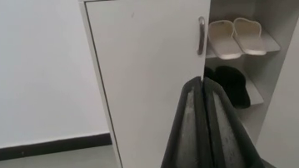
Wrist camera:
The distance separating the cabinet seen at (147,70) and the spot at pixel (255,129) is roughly 61.9 cm.
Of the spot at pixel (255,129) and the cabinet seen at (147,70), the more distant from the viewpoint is the spot at pixel (255,129).
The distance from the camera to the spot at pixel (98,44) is 65.6 cm.
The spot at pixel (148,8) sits 61.9 cm from the camera.
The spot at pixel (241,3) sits 100.0 cm from the camera.
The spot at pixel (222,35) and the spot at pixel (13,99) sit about 84.0 cm from each other.
